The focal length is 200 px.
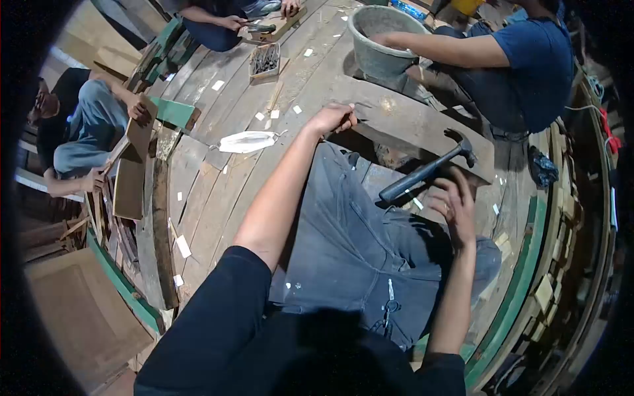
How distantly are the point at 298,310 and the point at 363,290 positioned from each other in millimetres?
135

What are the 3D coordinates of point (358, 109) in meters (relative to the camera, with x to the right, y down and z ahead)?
(0.091, -0.226, 0.500)

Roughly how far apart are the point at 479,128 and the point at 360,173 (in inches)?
22.14

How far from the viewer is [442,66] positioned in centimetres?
68.1

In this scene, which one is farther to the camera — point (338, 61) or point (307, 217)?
point (338, 61)

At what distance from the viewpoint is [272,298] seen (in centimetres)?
37.3

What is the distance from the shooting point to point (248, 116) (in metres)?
0.667

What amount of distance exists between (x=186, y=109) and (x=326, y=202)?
0.750m

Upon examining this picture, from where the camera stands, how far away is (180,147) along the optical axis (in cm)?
67.0

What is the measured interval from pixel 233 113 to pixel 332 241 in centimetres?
61.7

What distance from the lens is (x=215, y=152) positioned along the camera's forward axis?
0.641m

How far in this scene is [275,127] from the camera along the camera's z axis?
658 mm

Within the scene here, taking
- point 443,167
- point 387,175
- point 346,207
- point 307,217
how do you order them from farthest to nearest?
point 387,175
point 443,167
point 346,207
point 307,217

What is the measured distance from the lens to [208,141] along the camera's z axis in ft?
2.153

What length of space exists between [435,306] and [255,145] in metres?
0.683

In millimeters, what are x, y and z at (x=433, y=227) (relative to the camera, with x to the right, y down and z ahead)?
(284, 86, 469)

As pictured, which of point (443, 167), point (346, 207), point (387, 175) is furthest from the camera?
point (387, 175)

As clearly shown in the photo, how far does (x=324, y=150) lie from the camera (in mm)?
396

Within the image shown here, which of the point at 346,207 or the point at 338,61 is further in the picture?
the point at 338,61

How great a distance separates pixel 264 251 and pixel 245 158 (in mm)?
472

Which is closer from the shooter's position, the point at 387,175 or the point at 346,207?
the point at 346,207

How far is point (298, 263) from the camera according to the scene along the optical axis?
0.373m

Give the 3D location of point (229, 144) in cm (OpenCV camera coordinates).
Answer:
(-32.3, -17.1, 62.6)
